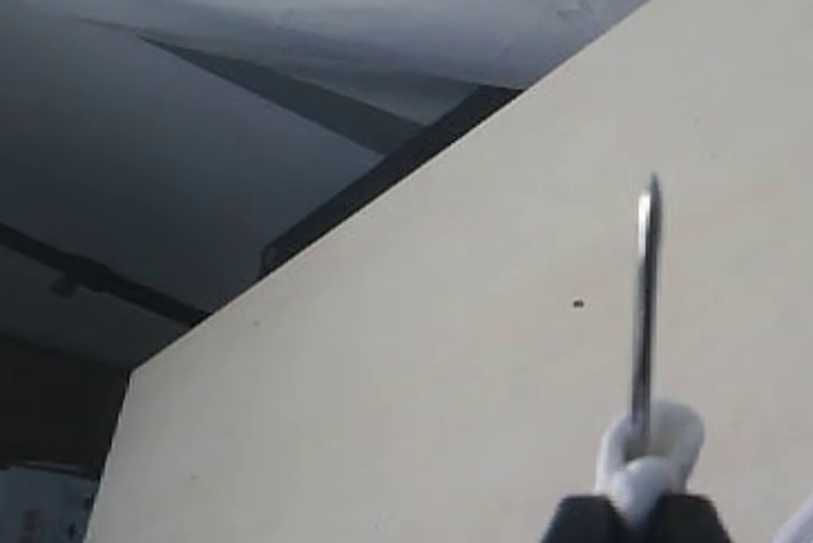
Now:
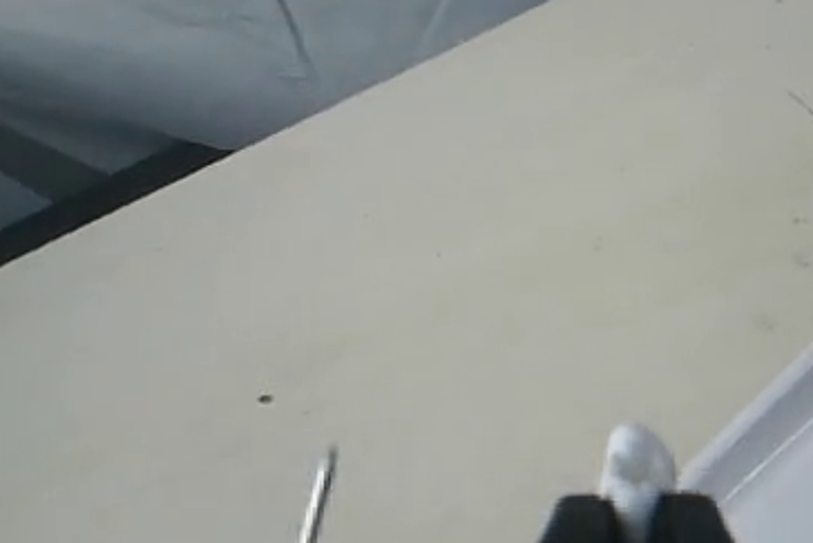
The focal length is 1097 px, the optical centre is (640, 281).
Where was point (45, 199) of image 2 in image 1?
[379, 155]
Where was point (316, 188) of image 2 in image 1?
[597, 110]
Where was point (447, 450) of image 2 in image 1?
[735, 335]
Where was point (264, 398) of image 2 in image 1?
[577, 303]
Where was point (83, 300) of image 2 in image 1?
[418, 234]
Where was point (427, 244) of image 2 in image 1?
[700, 148]
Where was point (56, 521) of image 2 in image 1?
[420, 422]
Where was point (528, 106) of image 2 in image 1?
[782, 1]
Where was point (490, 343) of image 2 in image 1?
[765, 233]
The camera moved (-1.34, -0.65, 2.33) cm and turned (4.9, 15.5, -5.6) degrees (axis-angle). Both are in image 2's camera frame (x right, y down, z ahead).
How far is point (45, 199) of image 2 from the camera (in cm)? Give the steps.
Match in image 1: (379, 155)
Lens distortion: small
With the camera's turn undone = (379, 155) rotated by (-4.9, -15.5, 5.6) degrees = (50, 198)
Parallax in x = 50 - 45 = 5 px, too small to triangulate
Estimated depth ≈ 119.1 cm
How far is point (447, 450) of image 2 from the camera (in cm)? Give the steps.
Match in image 1: (735, 335)
Lens distortion: small
With the camera's turn undone = (735, 335) rotated by (-4.9, -15.5, 5.6) degrees = (425, 426)
Parallax in y = 426 - 450 = -24 px
Pixels from centre = 426 - 281 = 145 px
Depth = (focal length · move down - pixels from centre · move ahead) / parallax = (1097 · (-0.65) - 145 · 2.33) / (-24) = (-713.05 - 337.85) / (-24) = -1050.9 / (-24) = 43.8 cm
